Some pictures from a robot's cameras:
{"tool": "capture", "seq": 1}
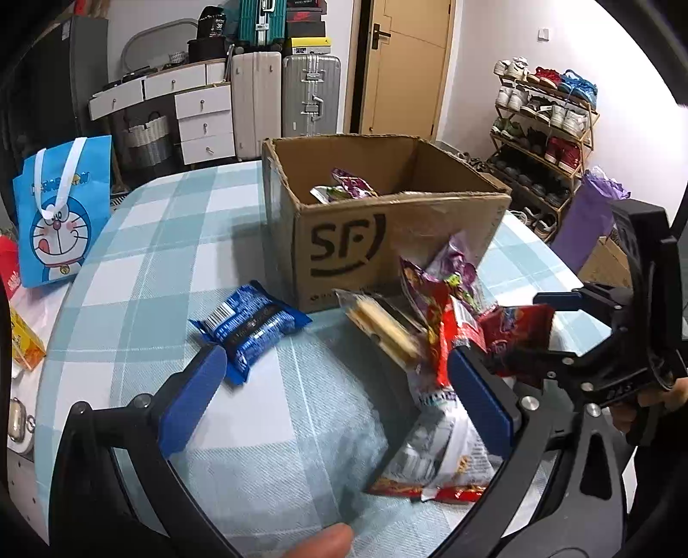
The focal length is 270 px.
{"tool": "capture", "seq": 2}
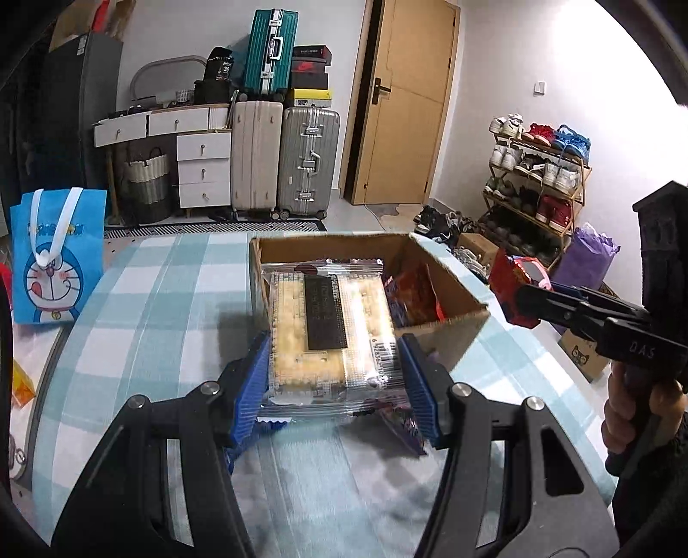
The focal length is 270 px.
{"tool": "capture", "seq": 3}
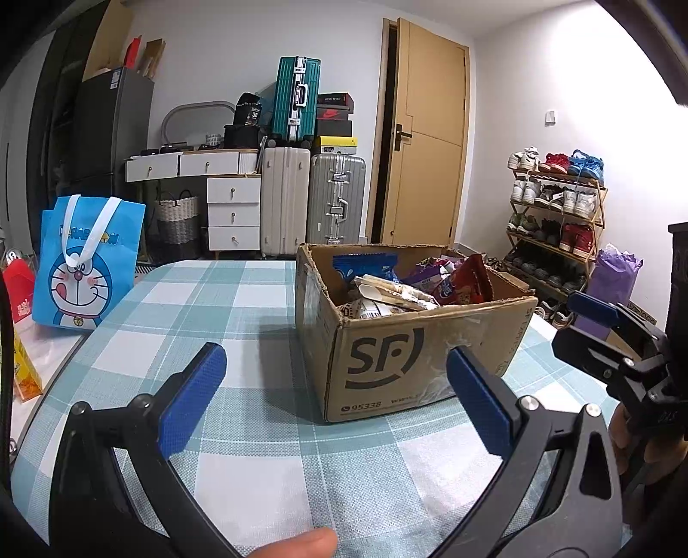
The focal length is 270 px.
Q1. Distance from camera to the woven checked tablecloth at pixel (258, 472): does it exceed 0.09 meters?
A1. yes

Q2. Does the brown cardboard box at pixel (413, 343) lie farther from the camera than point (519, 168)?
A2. no

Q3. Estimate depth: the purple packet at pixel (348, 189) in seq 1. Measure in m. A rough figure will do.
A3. 0.33 meters

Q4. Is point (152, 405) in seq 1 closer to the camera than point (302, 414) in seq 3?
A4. yes

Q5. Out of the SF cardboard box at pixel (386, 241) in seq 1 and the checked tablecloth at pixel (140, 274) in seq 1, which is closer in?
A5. the SF cardboard box

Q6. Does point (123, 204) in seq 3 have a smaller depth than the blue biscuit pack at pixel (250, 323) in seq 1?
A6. no

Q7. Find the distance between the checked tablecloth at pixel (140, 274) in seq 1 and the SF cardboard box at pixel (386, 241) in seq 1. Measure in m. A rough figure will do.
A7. 0.31 meters

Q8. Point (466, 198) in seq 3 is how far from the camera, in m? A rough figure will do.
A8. 2.71 meters

